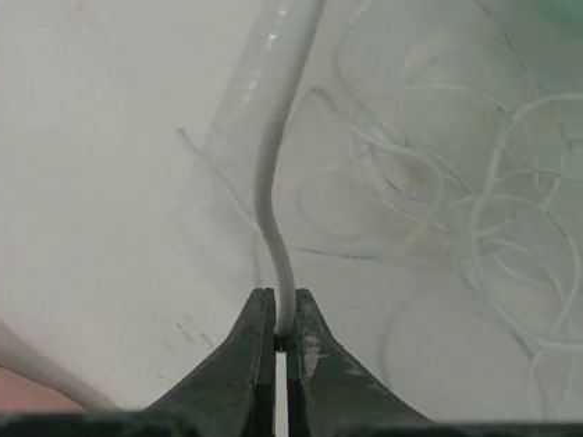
Camera-to-pixel 14,319 range?
Looks like 40.4 centimeters.
I want to know how far pixel 70,242 is from pixel 152,260.
Looks like 7.2 centimeters.
What's the depth of pixel 152,260 in this frame?
It's 31.8 centimeters away.
Could you figure out which of pixel 582,233 and pixel 376,409 is farther away?
Looks like pixel 582,233.
Range to pixel 383,28?
23.0 centimeters, roughly.
Report the depth value at pixel 70,242.
Approximately 35.9 centimeters.
Tell me if pixel 195,89 is nearer to the camera than 20 centimeters. Write 1 for yes and 0 for no.
0
